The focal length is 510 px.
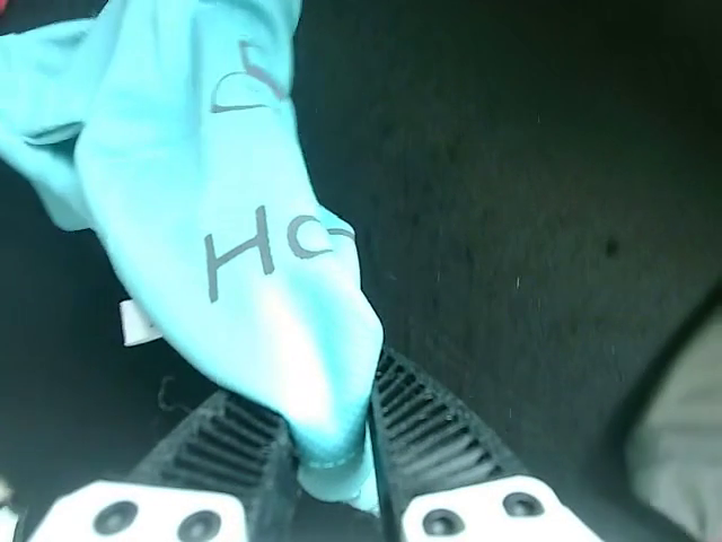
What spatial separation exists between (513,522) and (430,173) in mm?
250

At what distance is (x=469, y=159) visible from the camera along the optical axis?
30.6cm

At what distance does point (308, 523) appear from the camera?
28.9cm

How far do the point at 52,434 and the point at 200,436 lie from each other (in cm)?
25.4

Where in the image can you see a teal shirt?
(226, 226)

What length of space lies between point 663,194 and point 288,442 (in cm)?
29.8

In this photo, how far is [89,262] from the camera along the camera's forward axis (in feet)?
0.988

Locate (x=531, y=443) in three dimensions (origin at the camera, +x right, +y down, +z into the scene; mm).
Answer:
(103, 105, 301)

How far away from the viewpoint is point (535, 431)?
0.301 m

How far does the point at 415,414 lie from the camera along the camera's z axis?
0.326ft

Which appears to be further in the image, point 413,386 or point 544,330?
point 544,330

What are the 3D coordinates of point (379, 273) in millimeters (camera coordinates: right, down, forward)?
(14, 6, 302)

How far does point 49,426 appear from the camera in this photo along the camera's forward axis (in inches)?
11.52

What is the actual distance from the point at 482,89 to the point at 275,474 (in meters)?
0.275

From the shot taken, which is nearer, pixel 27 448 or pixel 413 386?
pixel 413 386

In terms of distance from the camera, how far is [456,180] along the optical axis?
30.5 cm

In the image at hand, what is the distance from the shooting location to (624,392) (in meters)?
0.304
